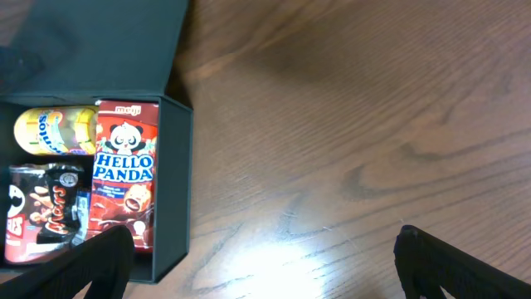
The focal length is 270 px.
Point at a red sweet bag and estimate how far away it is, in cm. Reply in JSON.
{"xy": [122, 198], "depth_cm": 26.1}
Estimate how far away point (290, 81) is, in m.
0.33
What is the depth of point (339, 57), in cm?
32.6
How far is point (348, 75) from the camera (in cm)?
32.4
